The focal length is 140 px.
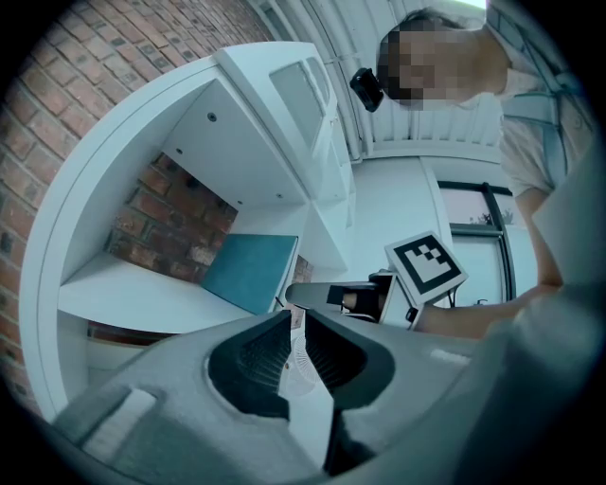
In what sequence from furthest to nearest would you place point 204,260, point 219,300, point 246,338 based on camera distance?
point 204,260, point 219,300, point 246,338

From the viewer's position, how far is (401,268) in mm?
110

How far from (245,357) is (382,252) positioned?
1255 mm

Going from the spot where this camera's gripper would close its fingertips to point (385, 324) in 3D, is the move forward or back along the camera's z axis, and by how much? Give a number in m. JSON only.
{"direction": "back", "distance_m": 0.019}

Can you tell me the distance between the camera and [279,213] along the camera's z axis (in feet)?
1.05

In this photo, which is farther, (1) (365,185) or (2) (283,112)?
(1) (365,185)

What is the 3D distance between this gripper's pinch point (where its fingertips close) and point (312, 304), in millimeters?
40

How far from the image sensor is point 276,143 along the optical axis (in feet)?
0.63

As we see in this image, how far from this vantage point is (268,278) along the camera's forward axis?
0.768 feet

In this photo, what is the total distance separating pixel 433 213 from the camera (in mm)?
1042

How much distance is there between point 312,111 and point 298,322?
1.10 m

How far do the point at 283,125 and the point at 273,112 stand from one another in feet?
0.09

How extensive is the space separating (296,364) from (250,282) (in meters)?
0.27

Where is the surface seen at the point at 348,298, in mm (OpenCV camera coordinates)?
(46, 58, 133)

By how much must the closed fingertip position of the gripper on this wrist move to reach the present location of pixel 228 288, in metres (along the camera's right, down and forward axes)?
(-0.151, 0.039, 0.142)

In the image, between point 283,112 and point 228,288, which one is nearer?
point 283,112

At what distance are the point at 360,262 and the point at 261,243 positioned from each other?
102.7 centimetres

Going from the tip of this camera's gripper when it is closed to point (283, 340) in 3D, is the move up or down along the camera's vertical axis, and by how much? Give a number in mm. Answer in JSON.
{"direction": "down", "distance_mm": 22}

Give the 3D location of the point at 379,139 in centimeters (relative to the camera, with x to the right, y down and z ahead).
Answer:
(99.2, -130.4, 148.5)

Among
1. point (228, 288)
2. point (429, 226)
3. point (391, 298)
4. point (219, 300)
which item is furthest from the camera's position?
point (429, 226)

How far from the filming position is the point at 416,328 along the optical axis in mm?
83

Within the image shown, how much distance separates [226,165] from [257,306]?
0.831ft

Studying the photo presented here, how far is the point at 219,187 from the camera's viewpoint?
29.8cm

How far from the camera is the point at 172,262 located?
0.984 feet

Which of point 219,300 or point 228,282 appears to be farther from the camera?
point 228,282

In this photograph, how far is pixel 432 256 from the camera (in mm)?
106

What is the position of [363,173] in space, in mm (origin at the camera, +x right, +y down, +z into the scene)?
(709, -781, 1503)
